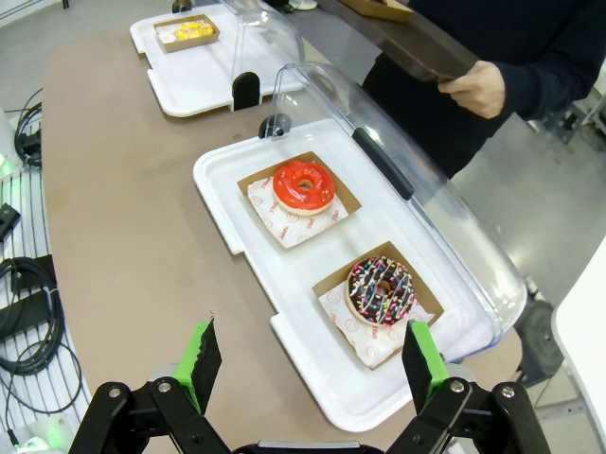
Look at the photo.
The red donut at (304, 184) is roughly 91 millimetres across.
The depth at the sprinkled donut at (382, 295) is 428 millimetres.
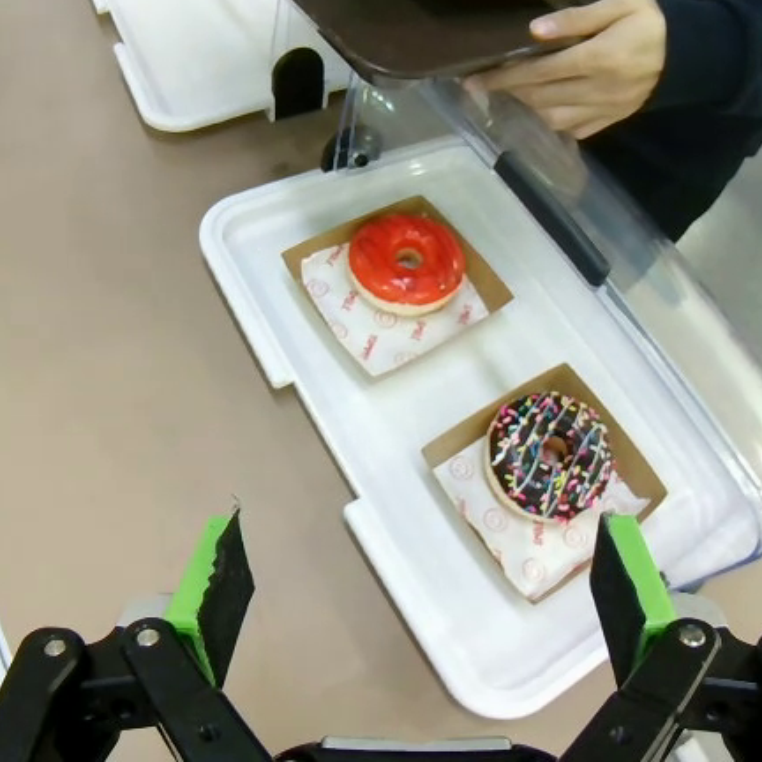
The depth at the sprinkled donut at (549, 466) is 427 millimetres.
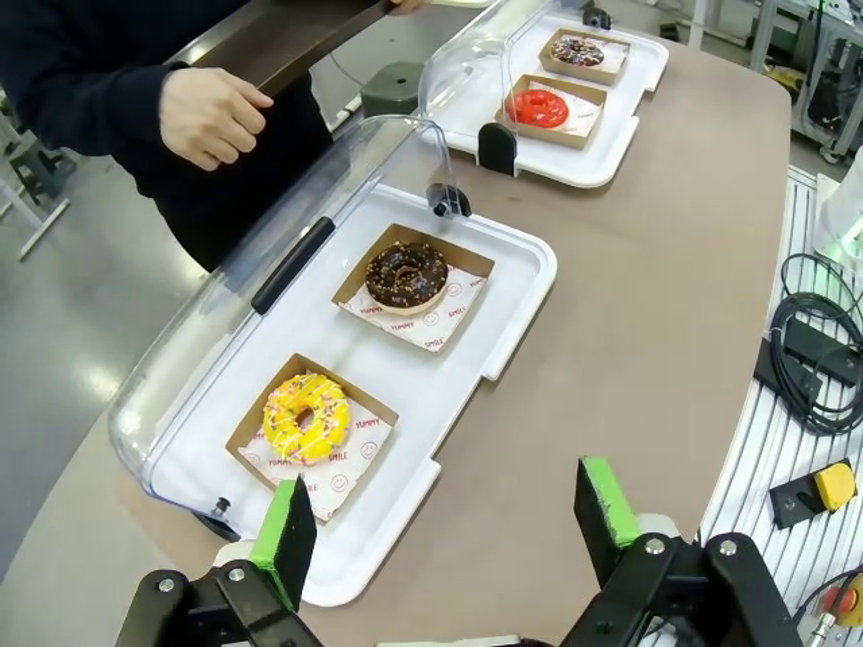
The depth at the white tray at (426, 387) is 505 millimetres.
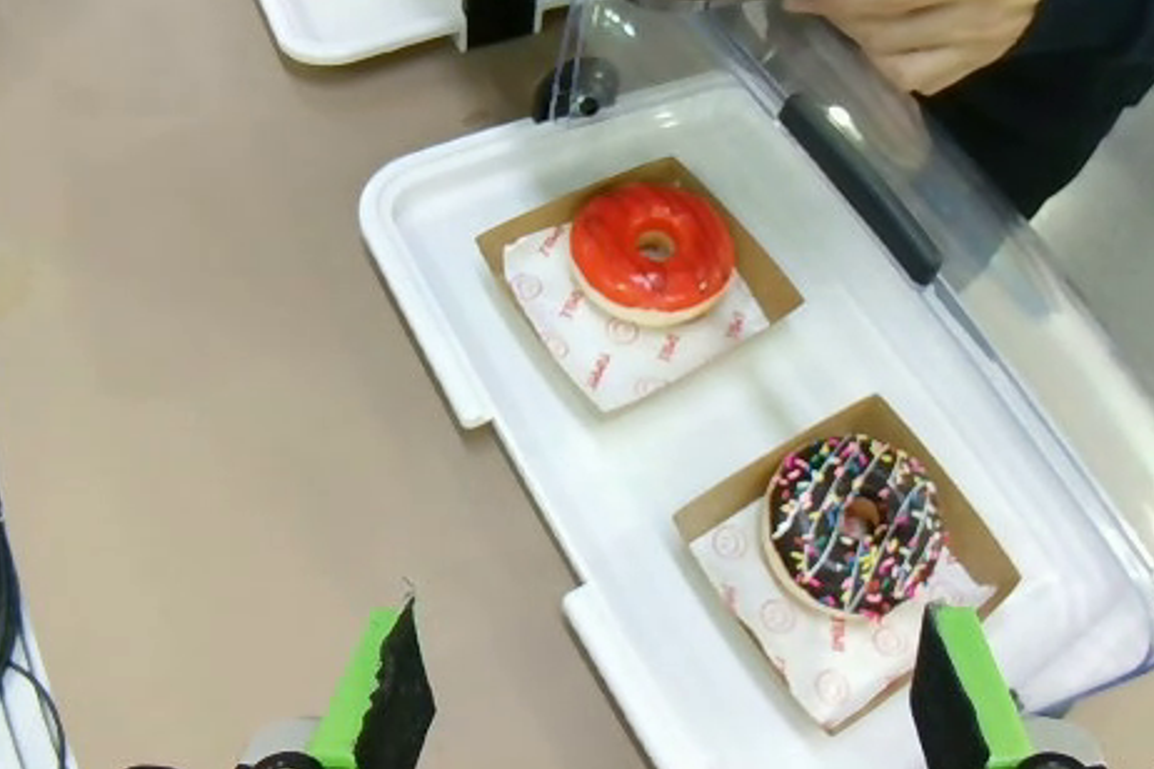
The depth at the sprinkled donut at (853, 525) is 431 millimetres.
